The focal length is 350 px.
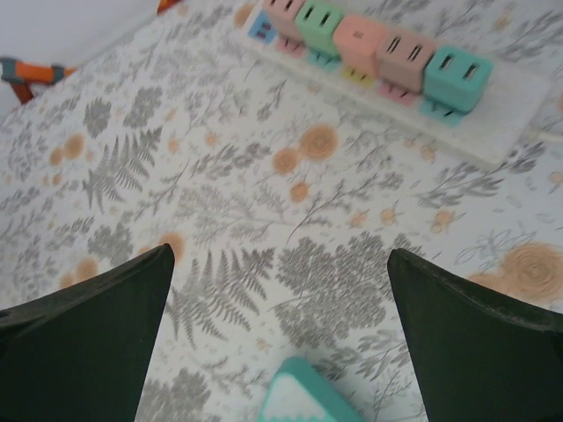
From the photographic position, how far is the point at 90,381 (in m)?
0.087

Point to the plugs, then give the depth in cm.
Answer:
(361, 37), 28.4 cm

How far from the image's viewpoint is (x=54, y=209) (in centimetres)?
51.7

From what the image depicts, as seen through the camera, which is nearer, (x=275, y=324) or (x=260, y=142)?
(x=275, y=324)

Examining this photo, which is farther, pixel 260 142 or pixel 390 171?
pixel 260 142

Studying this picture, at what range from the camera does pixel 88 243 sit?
47.8cm

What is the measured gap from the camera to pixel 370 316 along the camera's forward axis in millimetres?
317

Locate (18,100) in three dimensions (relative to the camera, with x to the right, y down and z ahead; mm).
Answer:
(-474, -196, 614)

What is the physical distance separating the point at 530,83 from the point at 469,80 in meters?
0.069

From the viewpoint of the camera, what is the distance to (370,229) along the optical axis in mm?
328

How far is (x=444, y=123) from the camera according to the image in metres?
0.289

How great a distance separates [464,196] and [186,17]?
41.9cm

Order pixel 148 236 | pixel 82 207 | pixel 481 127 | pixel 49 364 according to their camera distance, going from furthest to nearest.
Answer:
pixel 82 207
pixel 148 236
pixel 481 127
pixel 49 364

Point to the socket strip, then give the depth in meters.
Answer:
[510,98], 0.273 meters

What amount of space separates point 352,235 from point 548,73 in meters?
0.215

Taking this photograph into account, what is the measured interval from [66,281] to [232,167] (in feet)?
0.990

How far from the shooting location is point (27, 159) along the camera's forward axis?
1.849 feet

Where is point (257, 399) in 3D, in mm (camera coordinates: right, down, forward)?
(-26, 192, 347)

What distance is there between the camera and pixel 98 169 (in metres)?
0.492
